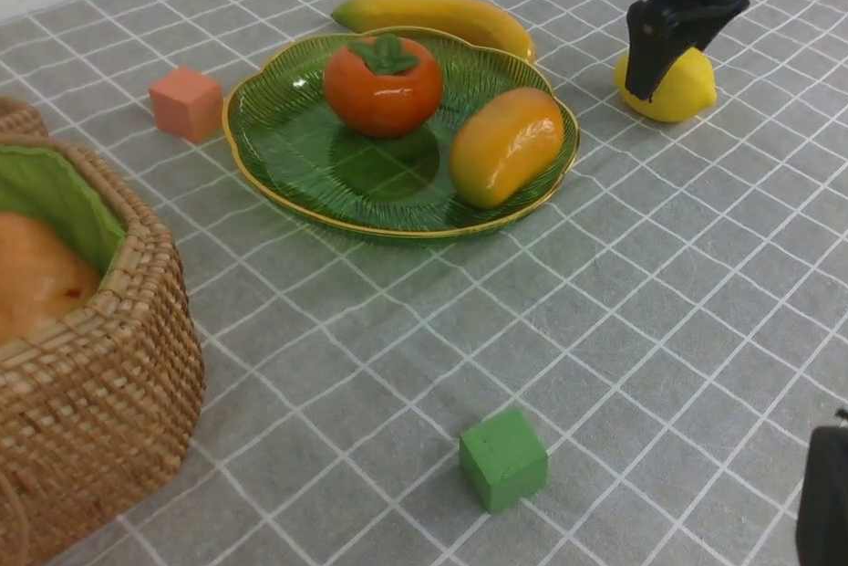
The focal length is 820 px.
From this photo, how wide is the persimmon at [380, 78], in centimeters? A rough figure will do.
8 cm or so.
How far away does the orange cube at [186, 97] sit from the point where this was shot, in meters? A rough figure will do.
0.58 m.
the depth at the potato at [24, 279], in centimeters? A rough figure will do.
Roughly 37 cm.
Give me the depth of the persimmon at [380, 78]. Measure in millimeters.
Close to 583 mm.
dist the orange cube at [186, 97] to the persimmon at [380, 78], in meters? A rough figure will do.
Roughly 0.14 m in a straight line.
